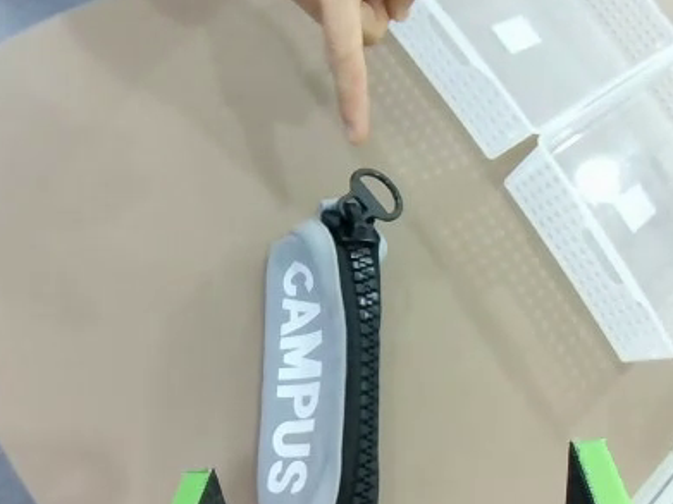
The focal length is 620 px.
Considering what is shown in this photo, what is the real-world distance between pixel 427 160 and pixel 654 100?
32.1 centimetres

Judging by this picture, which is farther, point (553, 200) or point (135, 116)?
point (553, 200)

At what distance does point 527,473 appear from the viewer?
449 mm

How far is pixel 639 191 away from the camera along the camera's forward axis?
0.576 meters

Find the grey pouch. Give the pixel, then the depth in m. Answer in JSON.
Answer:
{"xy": [324, 372], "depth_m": 0.366}

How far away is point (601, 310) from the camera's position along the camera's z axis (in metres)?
0.499

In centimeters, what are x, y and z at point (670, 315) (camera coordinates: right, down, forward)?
(31.0, 5.5, 52.2)

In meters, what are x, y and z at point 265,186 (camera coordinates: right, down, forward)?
(-0.052, -0.048, 0.457)

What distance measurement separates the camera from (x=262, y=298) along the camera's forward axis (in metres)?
0.430

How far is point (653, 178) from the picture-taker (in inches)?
23.25

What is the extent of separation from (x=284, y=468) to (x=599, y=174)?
1.335 feet

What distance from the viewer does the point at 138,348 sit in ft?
1.288

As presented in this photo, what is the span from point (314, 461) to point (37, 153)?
28.7 centimetres

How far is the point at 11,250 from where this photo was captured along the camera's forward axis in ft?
1.264

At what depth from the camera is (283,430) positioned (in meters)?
0.376

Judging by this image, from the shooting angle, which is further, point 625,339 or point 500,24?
point 500,24

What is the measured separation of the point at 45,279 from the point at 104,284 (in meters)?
0.041

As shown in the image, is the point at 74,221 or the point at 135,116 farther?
the point at 135,116
